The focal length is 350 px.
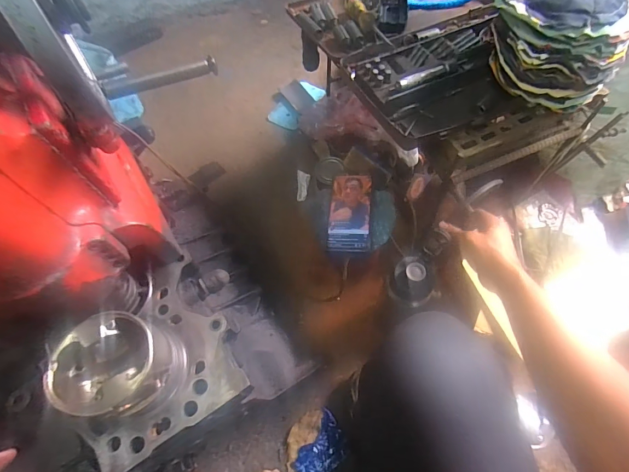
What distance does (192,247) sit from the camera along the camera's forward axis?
2.245ft

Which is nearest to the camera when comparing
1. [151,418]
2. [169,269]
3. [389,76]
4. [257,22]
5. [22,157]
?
[22,157]

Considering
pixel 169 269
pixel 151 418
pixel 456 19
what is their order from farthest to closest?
pixel 456 19, pixel 169 269, pixel 151 418

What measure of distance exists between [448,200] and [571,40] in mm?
249

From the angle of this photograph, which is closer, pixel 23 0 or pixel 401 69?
pixel 23 0

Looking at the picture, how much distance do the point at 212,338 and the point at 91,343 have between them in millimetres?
115

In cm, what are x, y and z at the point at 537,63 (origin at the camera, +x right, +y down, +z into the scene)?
(30.1, -23.2, 45.1)

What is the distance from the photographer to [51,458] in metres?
0.638

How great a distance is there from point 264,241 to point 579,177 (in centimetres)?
76.7

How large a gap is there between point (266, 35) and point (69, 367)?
3.810ft

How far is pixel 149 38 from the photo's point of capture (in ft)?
4.099

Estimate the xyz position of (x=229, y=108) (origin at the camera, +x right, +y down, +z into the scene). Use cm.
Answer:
(-24.6, -37.6, 106.7)

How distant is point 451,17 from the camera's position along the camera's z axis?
627 millimetres

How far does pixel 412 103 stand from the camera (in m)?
0.514

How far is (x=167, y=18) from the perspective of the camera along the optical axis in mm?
1235

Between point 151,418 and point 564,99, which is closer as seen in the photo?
point 151,418

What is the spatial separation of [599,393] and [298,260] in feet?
1.969

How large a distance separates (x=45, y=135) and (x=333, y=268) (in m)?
0.594

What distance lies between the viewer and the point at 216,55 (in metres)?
1.158

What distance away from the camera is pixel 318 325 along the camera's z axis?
74.8cm

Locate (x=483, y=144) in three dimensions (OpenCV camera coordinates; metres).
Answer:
(0.253, -0.137, 0.508)

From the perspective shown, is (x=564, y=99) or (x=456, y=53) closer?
(x=564, y=99)

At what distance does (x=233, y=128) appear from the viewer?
1.027m
